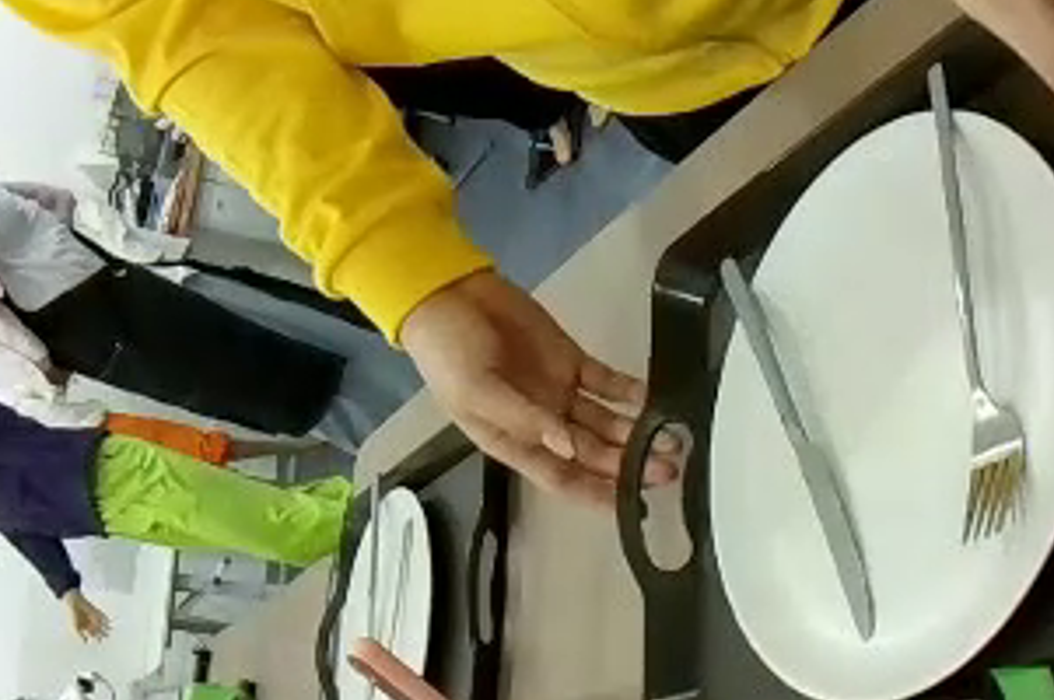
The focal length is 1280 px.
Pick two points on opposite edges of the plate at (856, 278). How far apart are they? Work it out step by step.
Real size ≈ 25.4 cm
Opposite edges: (822, 697), (987, 119)
Size in the image = √((987 - 822)² + (697 - 119)²) = 601 px
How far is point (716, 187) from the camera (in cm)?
74.6
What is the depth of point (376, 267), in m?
0.681
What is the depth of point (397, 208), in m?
0.687
